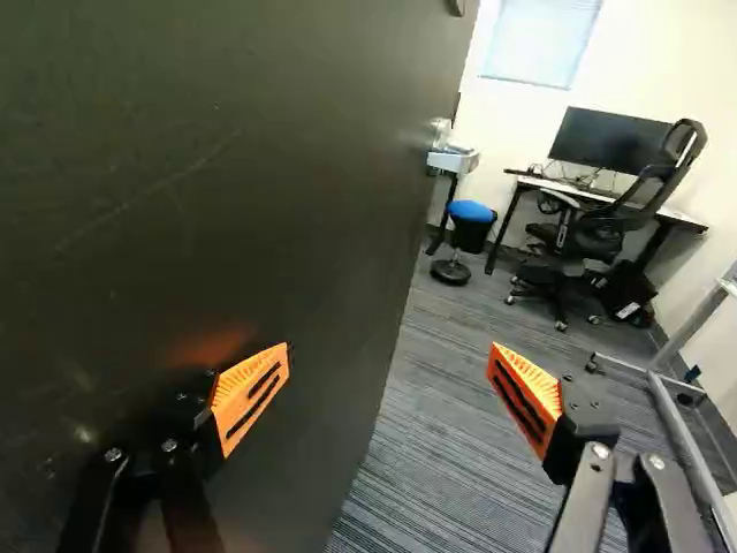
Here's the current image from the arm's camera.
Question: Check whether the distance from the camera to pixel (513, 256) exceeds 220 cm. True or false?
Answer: True

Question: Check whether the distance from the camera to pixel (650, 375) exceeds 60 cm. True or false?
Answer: True

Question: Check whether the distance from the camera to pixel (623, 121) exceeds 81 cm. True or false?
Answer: True

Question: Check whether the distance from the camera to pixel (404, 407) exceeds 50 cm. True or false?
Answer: True

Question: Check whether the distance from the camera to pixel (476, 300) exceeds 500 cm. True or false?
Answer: False

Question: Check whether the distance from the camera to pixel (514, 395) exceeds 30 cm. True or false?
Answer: False

